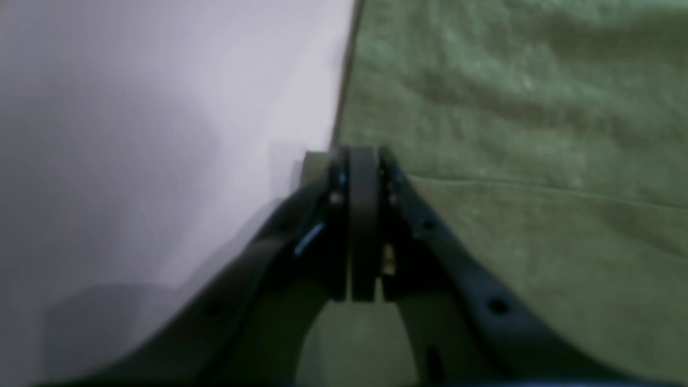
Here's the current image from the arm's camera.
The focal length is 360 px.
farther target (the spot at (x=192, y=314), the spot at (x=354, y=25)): spot at (x=354, y=25)
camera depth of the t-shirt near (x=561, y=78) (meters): 0.18
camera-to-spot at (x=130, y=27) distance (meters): 0.16
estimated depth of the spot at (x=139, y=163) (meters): 0.16
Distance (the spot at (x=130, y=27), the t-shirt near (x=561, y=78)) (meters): 0.20
